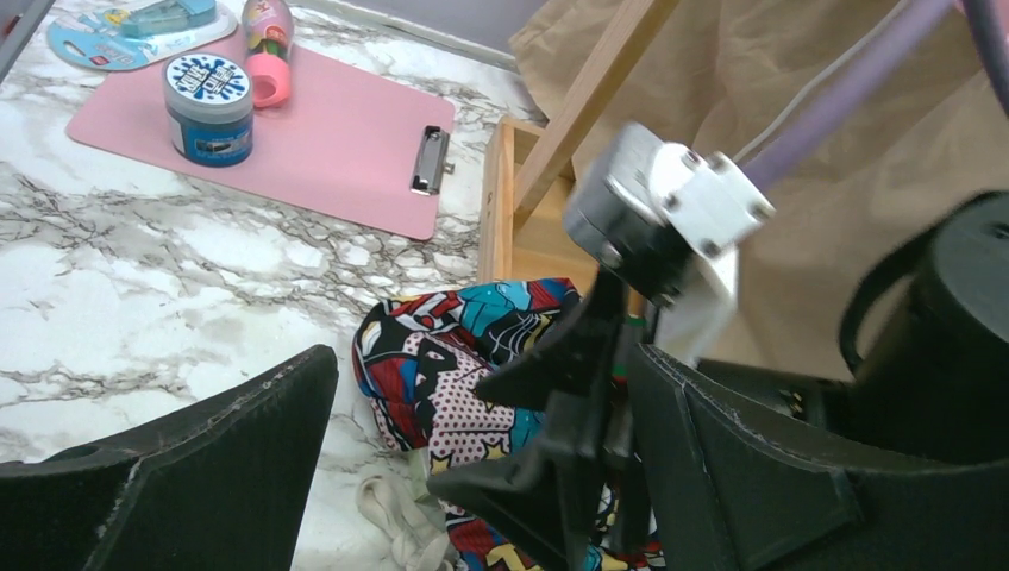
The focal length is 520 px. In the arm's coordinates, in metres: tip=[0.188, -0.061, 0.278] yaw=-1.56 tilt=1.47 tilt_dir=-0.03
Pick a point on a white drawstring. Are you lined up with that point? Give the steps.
White drawstring: at (421, 547)
Going straight down, the gripper lands at: (351, 518)
Offset right in the picture ≈ 0.052 m
Offset up in the picture ≈ -0.017 m
Picture right, in the arm's axes = (cos(yaw), sin(yaw)) = (cos(-1.56), sin(-1.56)) = (0.011, -1.000)
Picture up, in the arm's axes = (-sin(yaw), cos(yaw)) = (1.000, 0.011)
Move = offset right × picture right + offset up × picture up = 0.052 × (0.011, -1.000) + (-0.017) × (1.000, 0.011) = (-0.016, -0.052) m
Target = tip + move = (0.188, -0.061) + (-0.016, -0.052) = (0.172, -0.113) m
Distance to move = √((-0.016)² + (-0.052)²) = 0.054 m
Lined up (within 0.02 m)? 0.054 ≥ 0.02, so no
